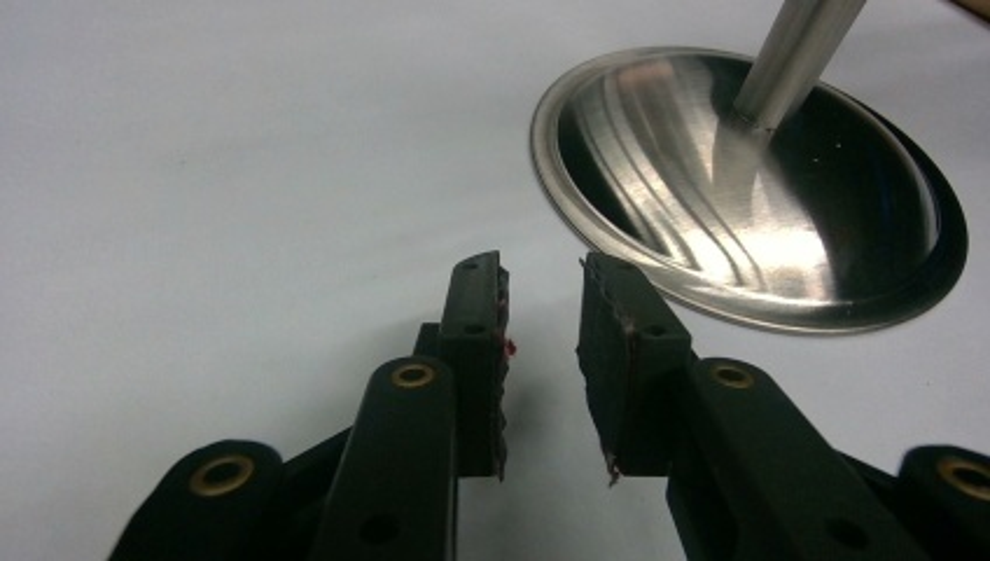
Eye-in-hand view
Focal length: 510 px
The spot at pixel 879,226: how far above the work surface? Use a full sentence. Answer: Measured up from the work surface, the spot at pixel 879,226 is at 0.000 meters.
